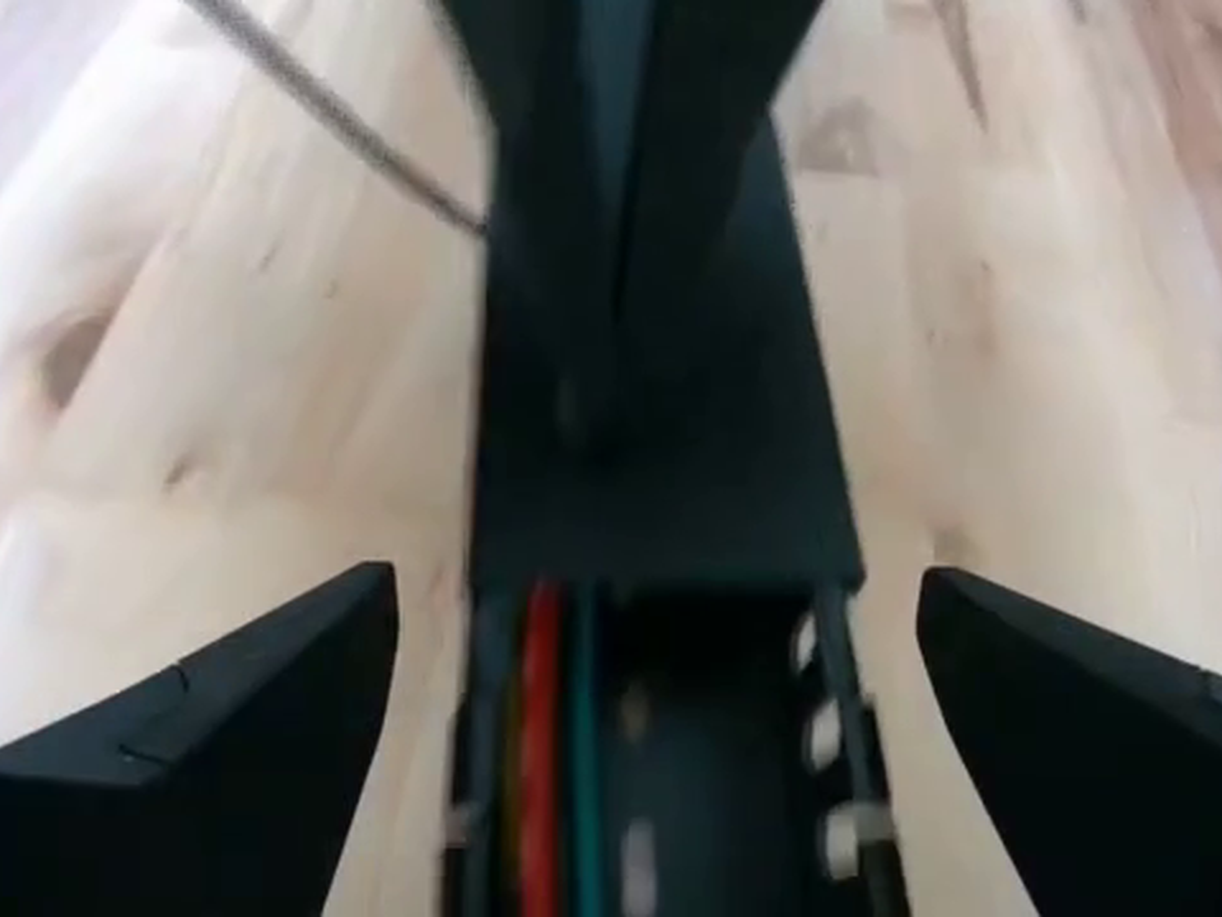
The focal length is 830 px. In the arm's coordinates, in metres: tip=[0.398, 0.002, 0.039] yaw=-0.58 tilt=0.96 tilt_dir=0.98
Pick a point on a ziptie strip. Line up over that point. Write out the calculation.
Ziptie strip: at (344, 115)
Going straight down, the gripper lands at: (654, 684)
Gap right in the picture ≈ -0.080 m
Gap up in the picture ≈ 0.165 m
Picture right, in the arm's axes = (cos(yaw), sin(yaw)) = (cos(-0.58), sin(-0.58)) = (0.836, -0.548)
Picture up, in the arm's axes = (-sin(yaw), cos(yaw)) = (0.548, 0.836)
Move = gap right · picture right + gap up · picture up = -0.080 · (0.836, -0.548) + 0.165 · (0.548, 0.836) = (0.024, 0.182) m
New position = tip + move = (0.398, 0.002) + (0.024, 0.182) = (0.422, 0.184) m
Distance to move = √(0.024² + 0.182²) = 0.184 m
Already lined up (within 0.02 m)? 0.184 ≥ 0.02, so no
